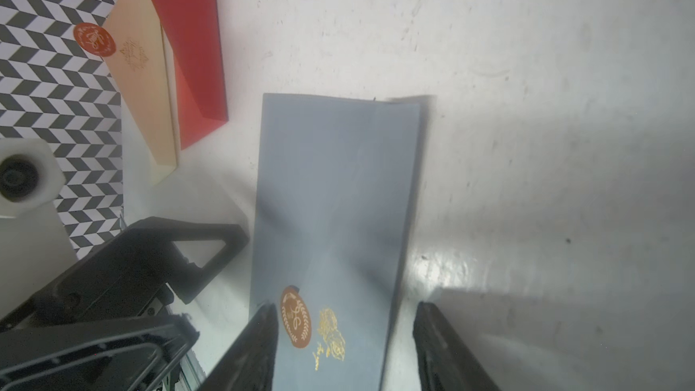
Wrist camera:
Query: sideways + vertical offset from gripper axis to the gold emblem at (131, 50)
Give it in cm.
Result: left by 20.3, then up by 6.4
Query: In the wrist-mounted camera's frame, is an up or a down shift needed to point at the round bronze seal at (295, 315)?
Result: down
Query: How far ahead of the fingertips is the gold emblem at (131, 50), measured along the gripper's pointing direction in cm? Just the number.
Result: 21.9
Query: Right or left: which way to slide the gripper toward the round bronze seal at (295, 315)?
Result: left
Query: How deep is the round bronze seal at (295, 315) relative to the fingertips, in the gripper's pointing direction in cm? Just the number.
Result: 3.4
